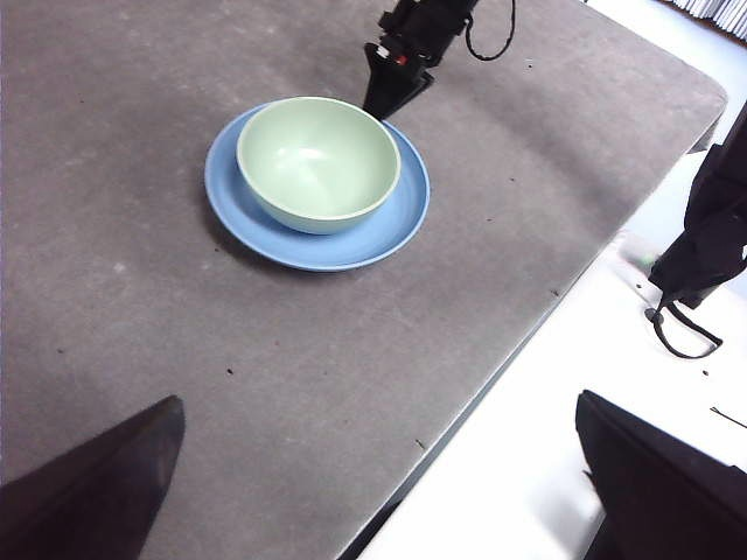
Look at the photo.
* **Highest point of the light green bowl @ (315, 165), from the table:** 7.0 cm
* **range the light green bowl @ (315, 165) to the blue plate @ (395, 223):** 10.4 cm
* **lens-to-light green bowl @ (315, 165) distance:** 53.9 cm
